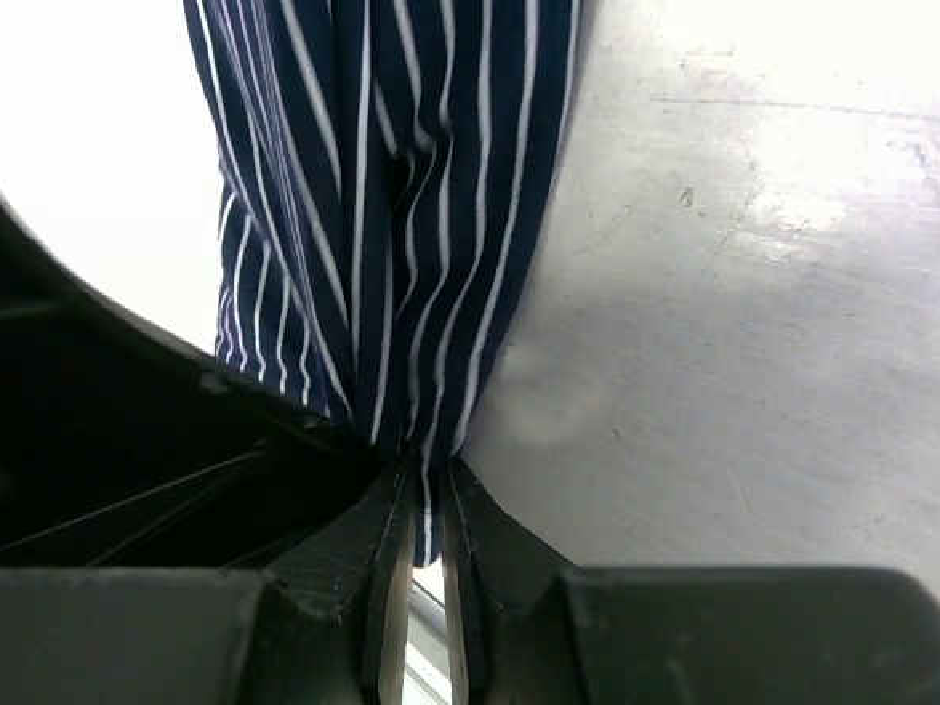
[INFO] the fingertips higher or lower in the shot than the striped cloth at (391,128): Lower.
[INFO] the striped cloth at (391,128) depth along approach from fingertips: 0.019 m.
